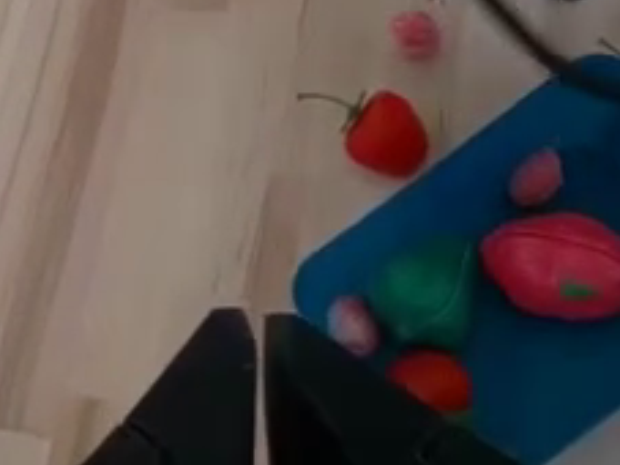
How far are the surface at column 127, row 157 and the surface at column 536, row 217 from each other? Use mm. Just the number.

231

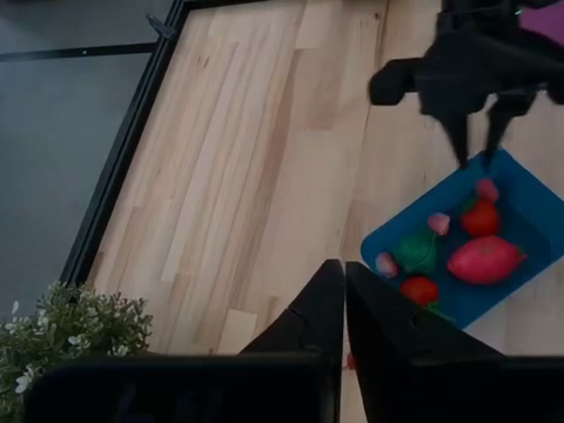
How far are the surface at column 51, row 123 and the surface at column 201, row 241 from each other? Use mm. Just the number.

2388

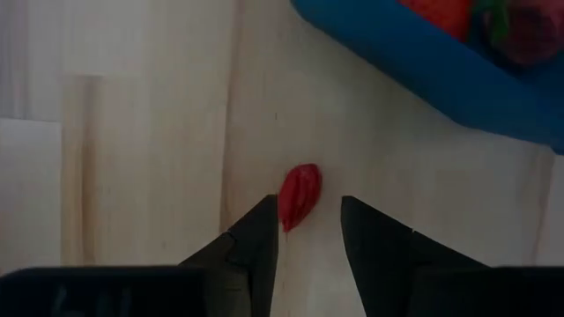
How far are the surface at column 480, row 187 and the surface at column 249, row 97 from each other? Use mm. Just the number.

110

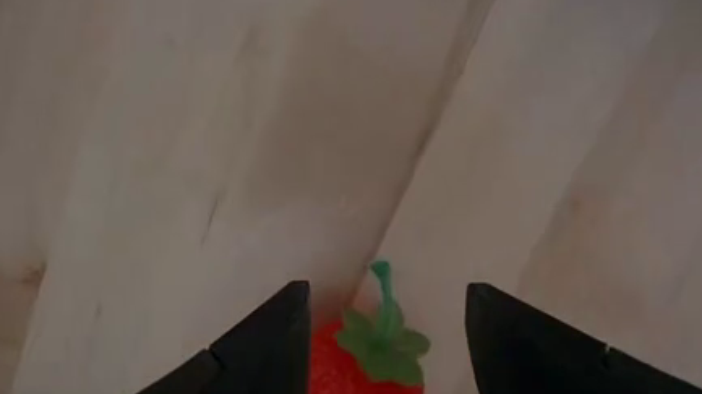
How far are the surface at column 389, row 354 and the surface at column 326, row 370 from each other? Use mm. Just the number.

21

